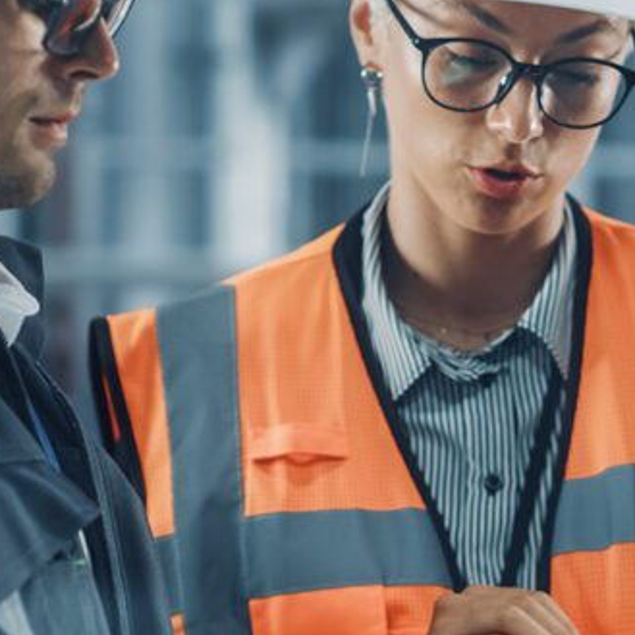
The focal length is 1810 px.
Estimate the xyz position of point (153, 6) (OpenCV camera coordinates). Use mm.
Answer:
(-771, -1455, 8547)

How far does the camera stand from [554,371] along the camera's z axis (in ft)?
7.10

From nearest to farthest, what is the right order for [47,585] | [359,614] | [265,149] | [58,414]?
[47,585]
[58,414]
[359,614]
[265,149]

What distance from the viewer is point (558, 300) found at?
7.21ft

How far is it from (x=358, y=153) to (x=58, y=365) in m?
1.90

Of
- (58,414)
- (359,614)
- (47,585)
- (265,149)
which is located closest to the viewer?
(47,585)

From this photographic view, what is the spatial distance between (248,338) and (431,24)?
0.44 metres

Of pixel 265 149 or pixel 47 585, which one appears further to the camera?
pixel 265 149

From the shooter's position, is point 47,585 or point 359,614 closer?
point 47,585

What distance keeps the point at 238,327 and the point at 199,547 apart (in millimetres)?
295

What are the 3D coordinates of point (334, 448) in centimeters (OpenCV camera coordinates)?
(2, 15, 212)

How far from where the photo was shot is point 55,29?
152 centimetres

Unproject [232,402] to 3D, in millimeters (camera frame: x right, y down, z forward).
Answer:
(-102, 102, 2183)

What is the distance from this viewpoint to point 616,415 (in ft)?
6.94

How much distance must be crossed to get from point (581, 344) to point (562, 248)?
0.15 m

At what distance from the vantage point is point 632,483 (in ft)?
6.79

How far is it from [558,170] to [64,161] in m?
6.38

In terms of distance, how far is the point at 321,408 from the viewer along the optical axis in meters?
2.16

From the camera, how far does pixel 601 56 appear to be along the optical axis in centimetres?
213

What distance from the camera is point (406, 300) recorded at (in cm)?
226

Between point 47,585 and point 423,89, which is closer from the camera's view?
point 47,585

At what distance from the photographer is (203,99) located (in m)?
10.5

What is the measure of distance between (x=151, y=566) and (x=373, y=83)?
31.2 inches
